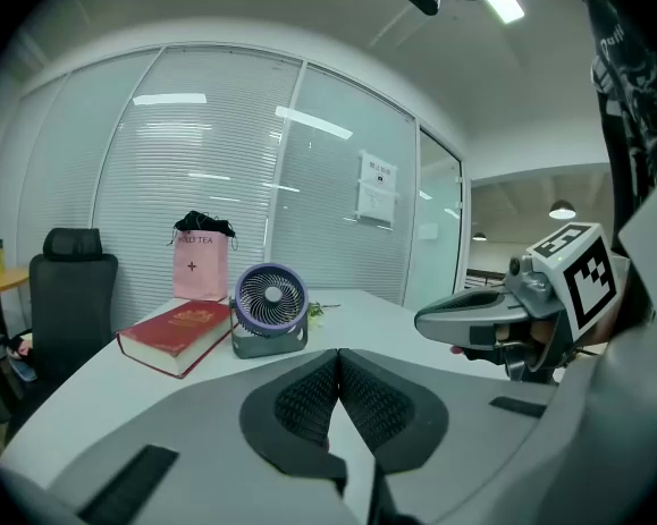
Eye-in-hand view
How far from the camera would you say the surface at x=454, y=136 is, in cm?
Its depth is about 151.9 cm.
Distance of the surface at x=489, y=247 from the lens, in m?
The surface at x=489, y=247 sits about 2.392 m away.
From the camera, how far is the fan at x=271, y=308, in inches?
The depth is 13.2 in.
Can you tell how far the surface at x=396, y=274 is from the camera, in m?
Approximately 1.315 m.
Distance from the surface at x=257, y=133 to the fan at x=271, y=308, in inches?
They're about 39.6 in apart.
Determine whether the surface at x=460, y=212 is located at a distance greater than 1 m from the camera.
Yes.
